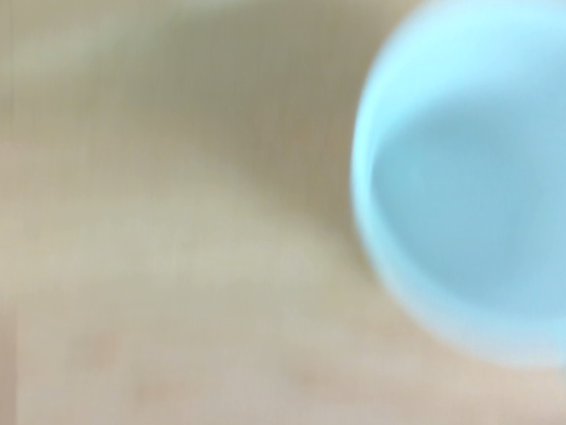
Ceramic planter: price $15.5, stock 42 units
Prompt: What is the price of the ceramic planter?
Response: The ceramic planter costs $15.5.

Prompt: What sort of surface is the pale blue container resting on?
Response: A light tan, wood-like surface

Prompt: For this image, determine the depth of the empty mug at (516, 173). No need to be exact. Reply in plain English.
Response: The picture puts the empty mug at (516, 173) at a depth of 31 cm.

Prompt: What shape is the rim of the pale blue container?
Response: The rim is rounded, like a circle or oval.

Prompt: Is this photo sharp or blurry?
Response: The photo is quite blurry.

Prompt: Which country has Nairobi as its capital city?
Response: Kenya

